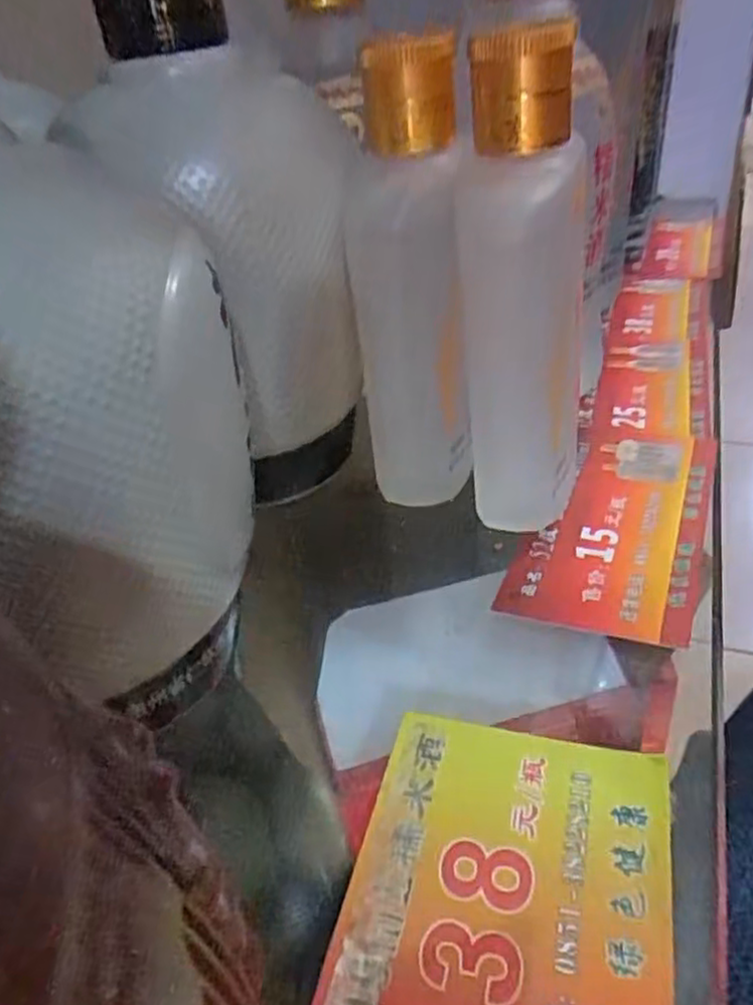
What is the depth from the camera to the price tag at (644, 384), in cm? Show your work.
Opposite edges: (596, 394), (712, 394)
Actual span across the view: about 4.6 cm
Apparent span = 712 - 596 = 116 px
Focal length: about 710 px
Depth = focal length * actual span / apparent span = 710 * 4.6 / 116 = 28.2 cm
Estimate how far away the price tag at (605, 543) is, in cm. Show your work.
Opposite edges: (496, 595), (700, 594)
Actual span across the view: about 6.3 cm
Apparent span = sqrt((700 - 496)^2 + (595 - 594)^2) = 204 px
Depth = focal length * actual span / apparent span = 710 * 6.3 / 204 = 21.9 cm
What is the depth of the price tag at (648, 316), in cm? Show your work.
Opposite edges: (609, 316), (689, 316)
Actual span across the view: about 3.8 cm
Apparent span = 689 - 609 = 80 px
Depth = focal length * actual span / apparent span = 710 * 3.8 / 80 = 33.7 cm
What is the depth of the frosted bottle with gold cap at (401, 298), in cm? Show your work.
Opposite edges: (398, 32), (413, 507)
Actual span across the view: about 13.4 cm
Apparent span = sqrt((413 - 398)^2 + (507 - 32)^2) = 475 px
Depth = focal length * actual span / apparent span = 710 * 13.4 / 475 = 20.0 cm
